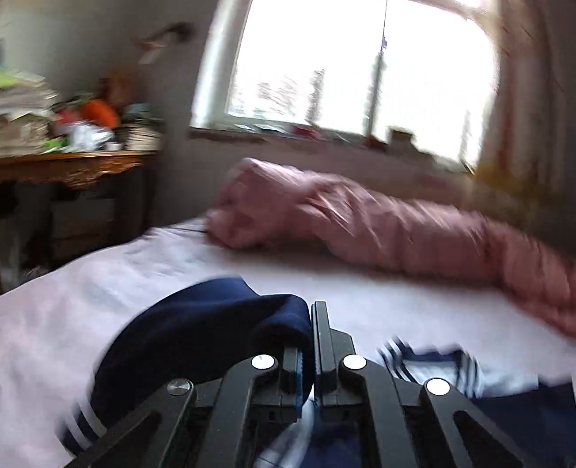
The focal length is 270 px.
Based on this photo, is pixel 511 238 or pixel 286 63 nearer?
pixel 511 238

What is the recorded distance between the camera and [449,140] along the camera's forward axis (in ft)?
3.530

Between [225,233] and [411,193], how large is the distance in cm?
74.2

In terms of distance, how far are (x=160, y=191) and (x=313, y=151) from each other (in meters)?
0.776

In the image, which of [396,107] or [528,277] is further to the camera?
[396,107]

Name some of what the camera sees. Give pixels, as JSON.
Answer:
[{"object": "bed", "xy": [27, 341]}, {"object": "striped cuff", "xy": [80, 427]}, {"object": "navy sleeve", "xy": [199, 341]}]

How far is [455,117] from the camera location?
41.10 inches

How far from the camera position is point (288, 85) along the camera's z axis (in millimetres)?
1201

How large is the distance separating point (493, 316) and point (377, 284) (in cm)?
34.6

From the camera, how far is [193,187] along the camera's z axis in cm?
121.6

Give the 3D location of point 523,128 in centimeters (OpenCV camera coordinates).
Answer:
(90.1, -42.1, 69.3)

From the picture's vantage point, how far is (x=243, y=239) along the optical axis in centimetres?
72.9

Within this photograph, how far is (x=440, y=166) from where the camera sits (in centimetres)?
97.0

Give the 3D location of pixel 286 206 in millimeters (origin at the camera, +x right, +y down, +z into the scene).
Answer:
(-3, -72, 722)

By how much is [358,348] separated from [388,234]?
0.420 metres

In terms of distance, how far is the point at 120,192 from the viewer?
1.215m

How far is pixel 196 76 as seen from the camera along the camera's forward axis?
110.7 cm

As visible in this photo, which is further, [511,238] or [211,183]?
[211,183]
